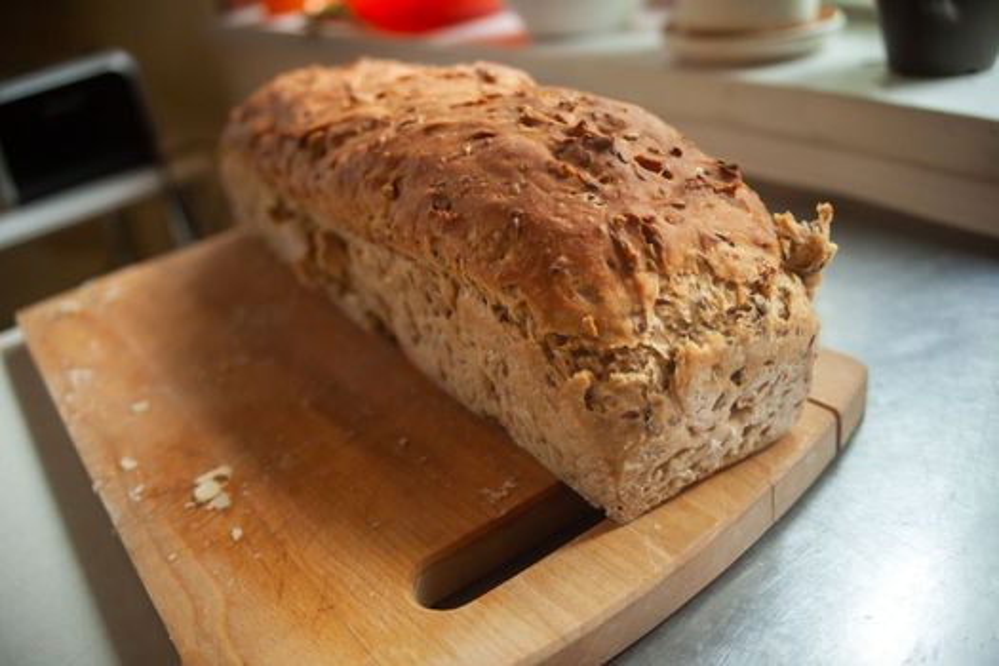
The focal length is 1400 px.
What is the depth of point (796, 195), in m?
1.086
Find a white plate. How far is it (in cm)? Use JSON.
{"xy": [754, 42], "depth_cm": 107.3}
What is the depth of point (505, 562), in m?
0.769
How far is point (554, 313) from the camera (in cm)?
71.0
